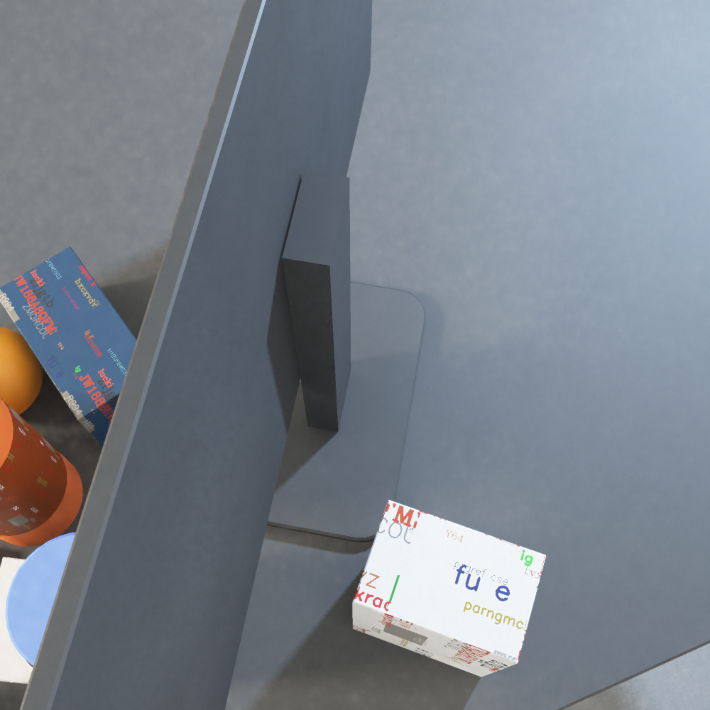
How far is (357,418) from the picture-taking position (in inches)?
27.08

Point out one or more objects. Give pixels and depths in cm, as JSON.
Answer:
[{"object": "box", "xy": [446, 591], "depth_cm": 49.9}]

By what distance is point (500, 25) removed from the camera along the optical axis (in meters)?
0.867

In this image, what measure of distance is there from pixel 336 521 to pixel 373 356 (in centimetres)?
14.2

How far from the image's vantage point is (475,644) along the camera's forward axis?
1.598ft

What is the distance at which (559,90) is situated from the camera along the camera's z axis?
2.737ft

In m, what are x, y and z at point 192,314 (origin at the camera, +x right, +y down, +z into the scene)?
(-0.056, -0.014, 0.292)

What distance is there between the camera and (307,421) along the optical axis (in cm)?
67.3

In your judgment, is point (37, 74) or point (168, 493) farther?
point (37, 74)

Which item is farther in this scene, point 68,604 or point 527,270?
point 527,270

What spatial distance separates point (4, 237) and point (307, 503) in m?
0.372

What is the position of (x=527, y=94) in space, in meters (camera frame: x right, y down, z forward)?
(0.169, -0.254, 0.832)

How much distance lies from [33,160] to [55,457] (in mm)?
326

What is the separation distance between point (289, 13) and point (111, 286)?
0.435 metres

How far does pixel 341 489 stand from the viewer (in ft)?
2.180

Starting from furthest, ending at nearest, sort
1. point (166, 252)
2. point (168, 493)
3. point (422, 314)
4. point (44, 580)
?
point (422, 314) → point (44, 580) → point (168, 493) → point (166, 252)

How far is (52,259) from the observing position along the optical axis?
67.5 centimetres

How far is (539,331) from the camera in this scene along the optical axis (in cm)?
73.0
